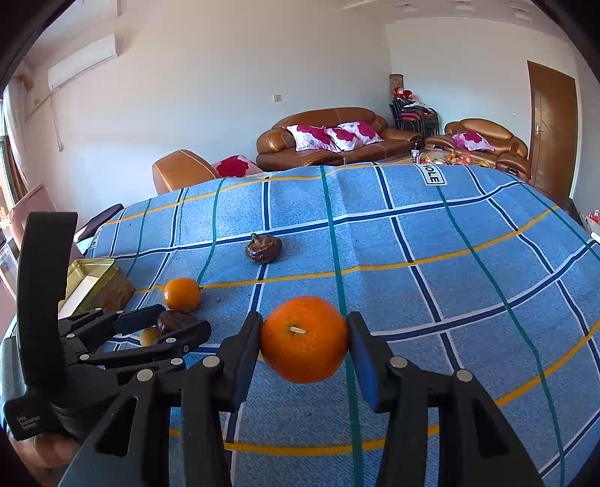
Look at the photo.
Prompt: Depth estimate for the spot at pixel (477, 224), please.
Response: roughly 0.222 metres

Prompt: How far off is the spot at pixel (268, 430) from whoever took this picture?
Response: roughly 0.114 metres

Prompt: Work out how much farther the spot at pixel (327, 178) lies from the camera than the spot at pixel (450, 225) does.
Response: roughly 0.057 metres

